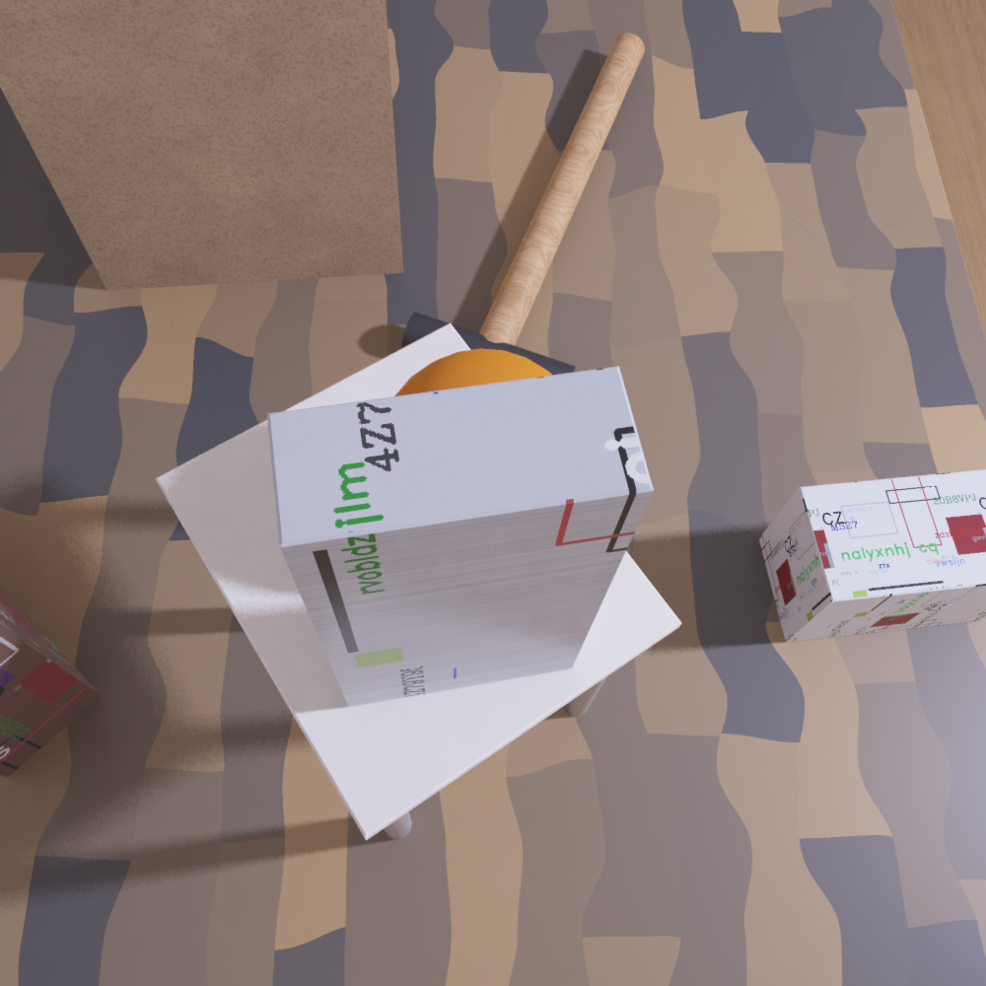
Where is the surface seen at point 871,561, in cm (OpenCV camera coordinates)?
(19.9, 3.6, 50.2)

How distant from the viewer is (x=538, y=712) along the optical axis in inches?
14.30

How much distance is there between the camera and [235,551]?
1.264 feet

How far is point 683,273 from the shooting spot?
2.202ft

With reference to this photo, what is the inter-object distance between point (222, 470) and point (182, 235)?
26.8 cm

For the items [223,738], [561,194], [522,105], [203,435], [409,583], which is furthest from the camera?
[522,105]

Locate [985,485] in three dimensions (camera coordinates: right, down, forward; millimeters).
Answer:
(271, -4, 524)

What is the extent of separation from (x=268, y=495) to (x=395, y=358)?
0.085 metres

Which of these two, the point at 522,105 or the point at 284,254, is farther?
the point at 522,105

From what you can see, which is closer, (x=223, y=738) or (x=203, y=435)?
(x=223, y=738)

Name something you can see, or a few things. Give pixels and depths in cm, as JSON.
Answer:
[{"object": "hammer", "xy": [549, 217], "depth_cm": 65.5}]

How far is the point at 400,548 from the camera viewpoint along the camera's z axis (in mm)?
227

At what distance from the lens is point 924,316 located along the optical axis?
0.664m

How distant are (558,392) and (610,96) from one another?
1.807 ft

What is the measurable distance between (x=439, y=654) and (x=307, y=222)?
379 mm

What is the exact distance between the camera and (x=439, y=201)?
0.689 metres

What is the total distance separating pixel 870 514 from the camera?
20.22 inches

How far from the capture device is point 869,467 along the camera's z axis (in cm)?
61.2
